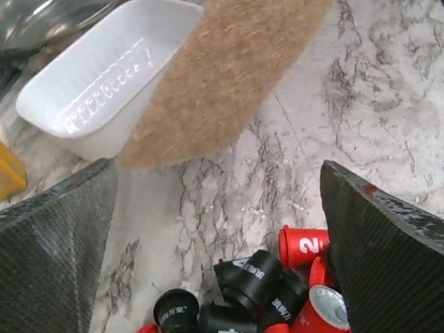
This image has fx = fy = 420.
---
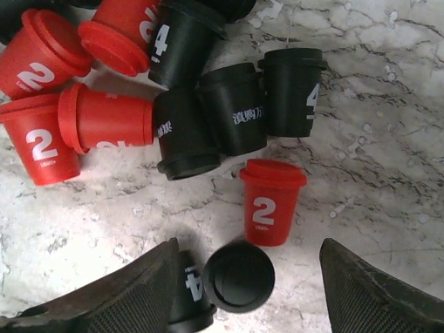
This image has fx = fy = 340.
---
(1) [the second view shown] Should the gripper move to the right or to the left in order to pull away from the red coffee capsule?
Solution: right
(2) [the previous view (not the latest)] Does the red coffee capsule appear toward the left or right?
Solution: right
